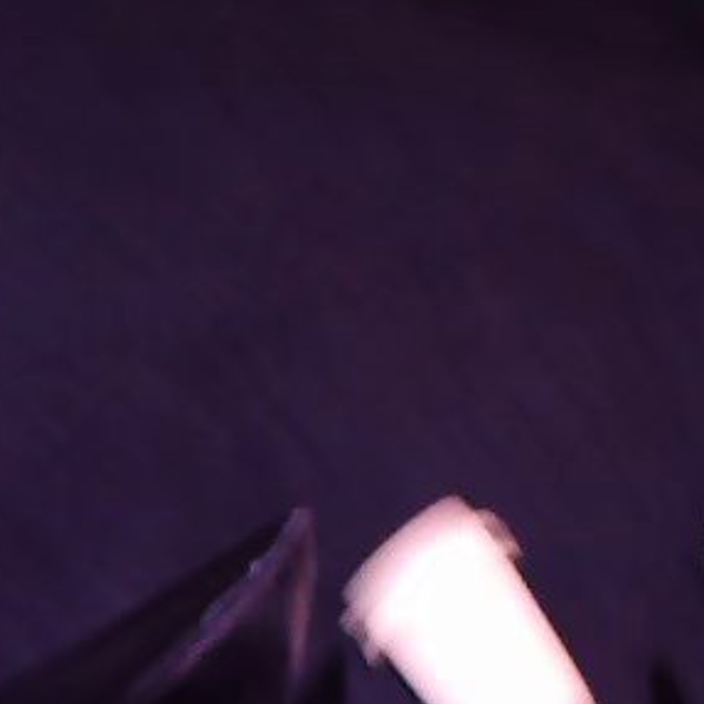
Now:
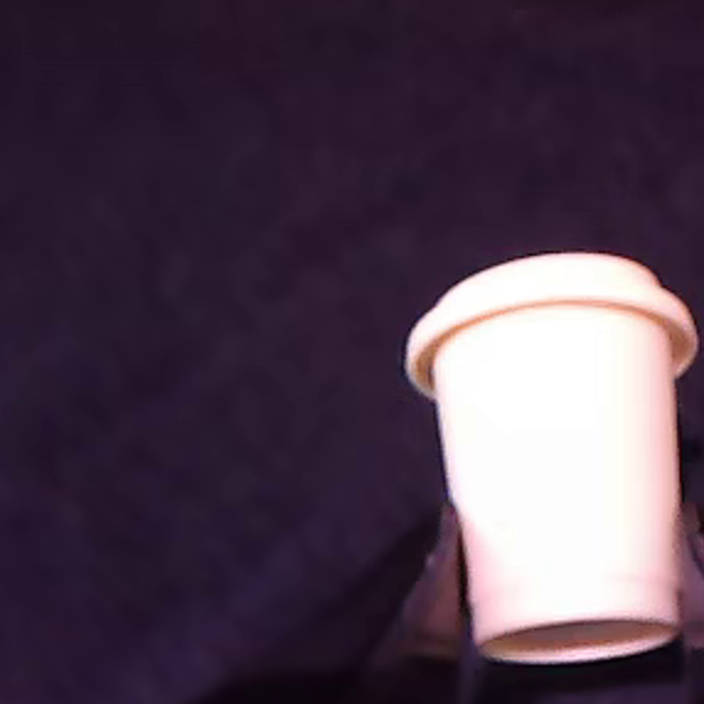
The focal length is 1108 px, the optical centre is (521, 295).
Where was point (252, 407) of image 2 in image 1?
[351, 380]
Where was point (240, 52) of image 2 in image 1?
[387, 87]
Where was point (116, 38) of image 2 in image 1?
[290, 40]
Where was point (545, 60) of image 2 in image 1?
[624, 178]
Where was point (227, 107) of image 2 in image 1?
[370, 130]
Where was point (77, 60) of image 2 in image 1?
[255, 47]
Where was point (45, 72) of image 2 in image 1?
[227, 49]
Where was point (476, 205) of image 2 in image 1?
[548, 278]
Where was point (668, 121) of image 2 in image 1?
out of view
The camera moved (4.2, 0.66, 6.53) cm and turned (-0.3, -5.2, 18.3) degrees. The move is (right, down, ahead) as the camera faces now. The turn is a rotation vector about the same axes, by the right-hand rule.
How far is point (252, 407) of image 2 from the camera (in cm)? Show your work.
In image 1: (351, 380)
Lens distortion: small
Without the rotation = (351, 380) rotated by (0.3, 5.2, -18.3) degrees = (485, 406)
Disparity in x = 485 − 252 = 233 px
Pixels from centre = 485 − 521 = -36 px
Depth = (focal length × move right − pixels from centre × move ahead) / disparity = (1108 × 4.2 − (-36) × 6.53) / 233 = (4653.6 − (-235.08)) / 233 = 4888.68 / 233 = 21.0 cm
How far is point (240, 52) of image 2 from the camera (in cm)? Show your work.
In image 1: (387, 87)
Lens distortion: small
Without the rotation = (387, 87) rotated by (0.3, 5.2, -18.3) degrees = (428, 119)
Disparity in x = 428 − 240 = 188 px
Pixels from centre = 428 − 521 = -93 px
Depth = (focal length × move right − pixels from centre × move ahead) / disparity = (1108 × 4.2 − (-93) × 6.53) / 188 = (4653.6 − (-607.29)) / 188 = 5260.89 / 188 = 28.0 cm
